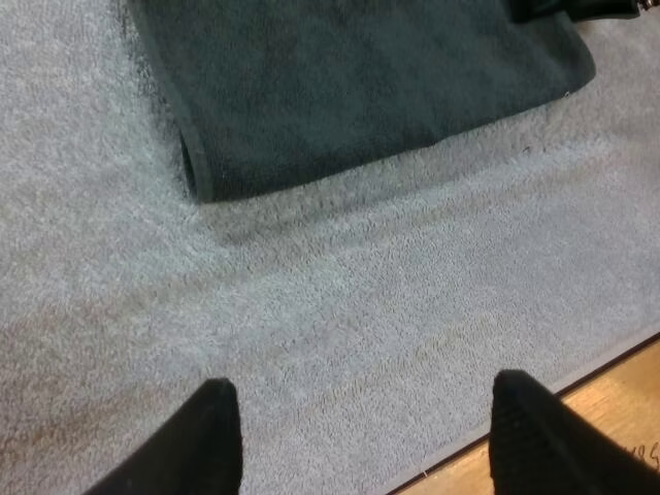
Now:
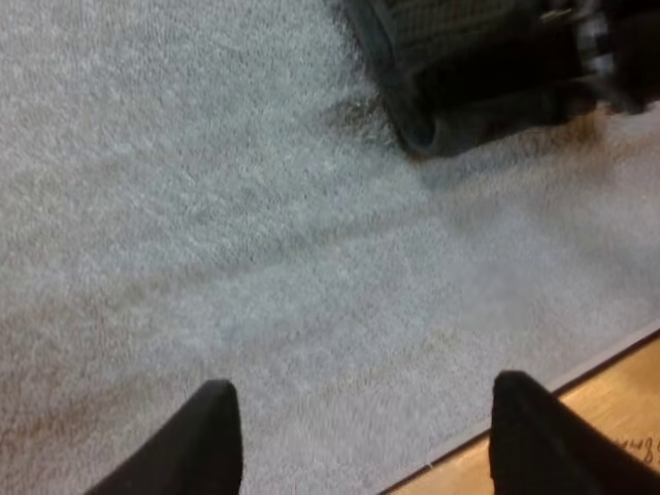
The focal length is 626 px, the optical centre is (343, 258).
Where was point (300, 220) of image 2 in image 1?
[296, 229]
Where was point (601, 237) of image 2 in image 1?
[593, 246]
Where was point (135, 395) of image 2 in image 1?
[134, 403]
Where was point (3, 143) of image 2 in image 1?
[5, 156]
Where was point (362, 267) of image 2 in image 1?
[357, 276]
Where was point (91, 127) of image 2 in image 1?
[91, 140]
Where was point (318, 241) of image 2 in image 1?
[313, 251]
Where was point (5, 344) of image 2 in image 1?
[7, 353]
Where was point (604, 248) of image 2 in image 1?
[596, 256]
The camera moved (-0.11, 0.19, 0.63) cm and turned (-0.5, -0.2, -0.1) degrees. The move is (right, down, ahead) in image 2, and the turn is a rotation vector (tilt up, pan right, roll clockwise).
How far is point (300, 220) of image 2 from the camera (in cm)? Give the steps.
Same point in image 1: (296, 229)
Lens distortion: small
Corrected for the turn = (296, 229) rotated by (0.5, 0.2, 0.1) degrees = (298, 223)
Shift in y = 223 - 220 = 3 px, too small to triangulate
Depth ≈ 34.3 cm
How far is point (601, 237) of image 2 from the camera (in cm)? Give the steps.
Same point in image 1: (593, 246)
Lens distortion: small
Corrected for the turn = (593, 246) rotated by (0.5, 0.2, 0.1) degrees = (596, 241)
Shift in x = 596 - 601 = -5 px, too small to triangulate
Depth ≈ 43.6 cm
